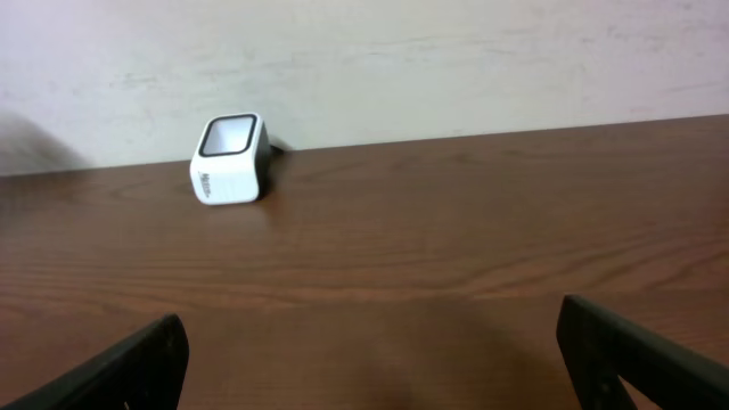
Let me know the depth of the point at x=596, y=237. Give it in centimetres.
36.4
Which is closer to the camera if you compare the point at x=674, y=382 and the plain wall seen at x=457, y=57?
point at x=674, y=382
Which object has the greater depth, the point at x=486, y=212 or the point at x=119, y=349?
point at x=486, y=212
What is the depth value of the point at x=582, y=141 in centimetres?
54.5
